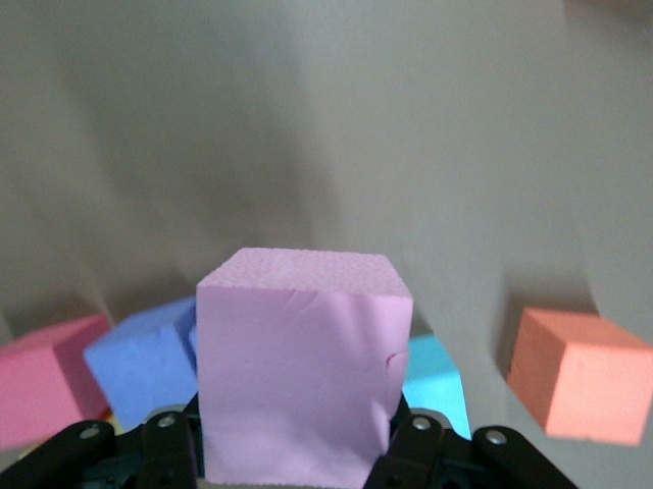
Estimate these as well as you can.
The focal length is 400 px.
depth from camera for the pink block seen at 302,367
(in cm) 11.3 centimeters.
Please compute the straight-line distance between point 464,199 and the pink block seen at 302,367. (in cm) 20.4 centimeters.
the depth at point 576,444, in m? 0.313 meters.
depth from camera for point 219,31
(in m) 0.257 meters.
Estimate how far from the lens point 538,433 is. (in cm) 31.1 centimeters.
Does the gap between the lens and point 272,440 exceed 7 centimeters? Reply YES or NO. YES.
